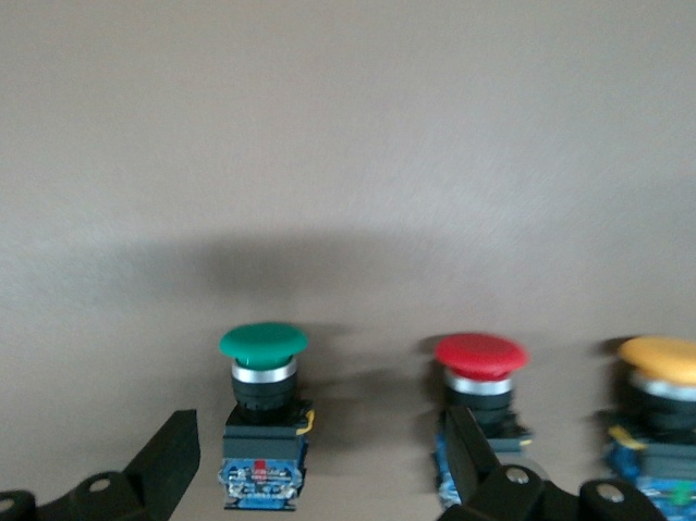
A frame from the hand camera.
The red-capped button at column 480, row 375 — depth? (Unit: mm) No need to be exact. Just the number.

177

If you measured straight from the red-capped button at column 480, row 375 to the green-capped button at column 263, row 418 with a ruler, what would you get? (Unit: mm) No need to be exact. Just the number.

96

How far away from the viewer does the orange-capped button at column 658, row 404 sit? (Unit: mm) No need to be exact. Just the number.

177

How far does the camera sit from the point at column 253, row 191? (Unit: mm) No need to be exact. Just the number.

203

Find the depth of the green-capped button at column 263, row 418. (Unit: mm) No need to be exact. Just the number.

185

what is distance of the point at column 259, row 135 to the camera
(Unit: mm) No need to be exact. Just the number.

201

